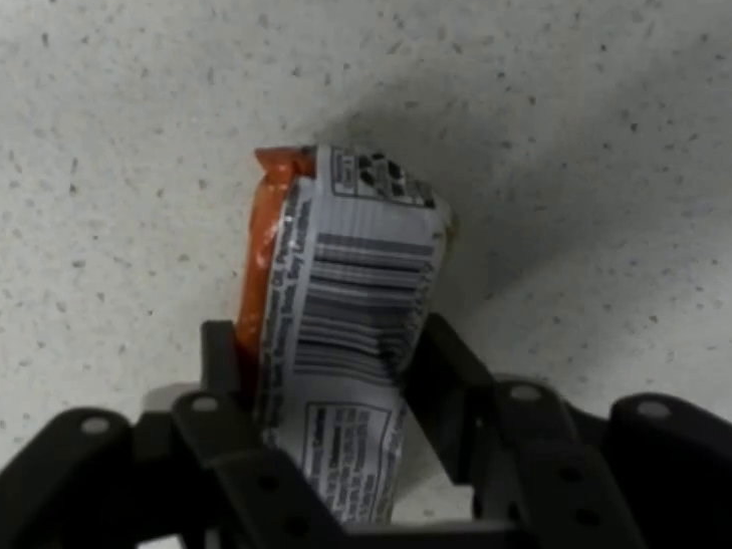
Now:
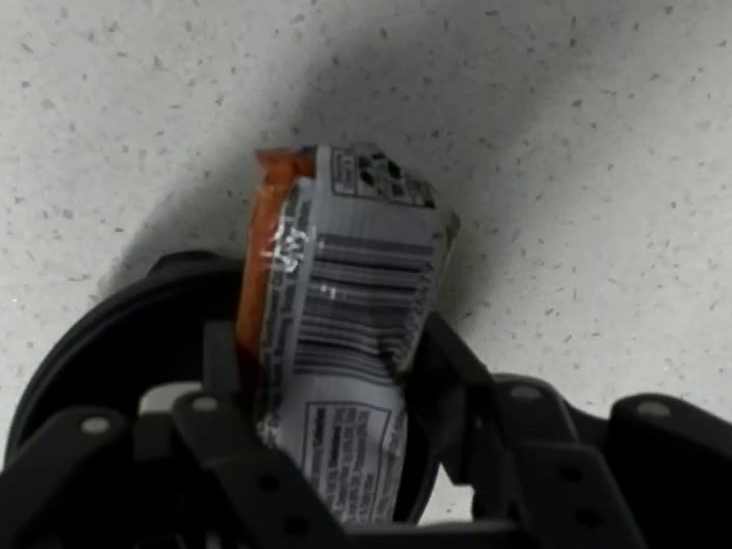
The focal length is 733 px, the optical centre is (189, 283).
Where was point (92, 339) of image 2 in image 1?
moved
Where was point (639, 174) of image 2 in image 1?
[160, 368]
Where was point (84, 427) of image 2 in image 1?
on the gripper
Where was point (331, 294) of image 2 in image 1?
moved
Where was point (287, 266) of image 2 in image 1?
moved
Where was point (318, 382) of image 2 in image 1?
moved
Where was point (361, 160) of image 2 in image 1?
on the gripper
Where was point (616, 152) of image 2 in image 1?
[130, 334]
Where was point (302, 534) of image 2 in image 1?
on the gripper
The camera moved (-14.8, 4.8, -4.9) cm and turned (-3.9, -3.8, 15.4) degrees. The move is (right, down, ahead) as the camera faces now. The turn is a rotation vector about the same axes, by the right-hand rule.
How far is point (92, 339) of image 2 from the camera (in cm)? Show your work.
In image 1: it moved, so can't triangulate
Estimated depth ≈ 17.9 cm
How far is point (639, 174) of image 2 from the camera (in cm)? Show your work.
In image 1: (160, 368)
Lens distortion: small
With the camera's turn undone = (160, 368) rotated by (3.9, 3.8, -15.4) degrees = (225, 316)
Parallax in x = 225 − 639 = -414 px
Pixels from centre = 225 − 189 = 36 px
Depth = (focal length × move right − pixels from centre × move ahead) ÷ parallax = (733 × (-14.8) − 36 × (-4.9)) ÷ (-414) = (-10848.4 − (-176.4)) ÷ (-414) = -10672 ÷ (-414) = 25.8 cm
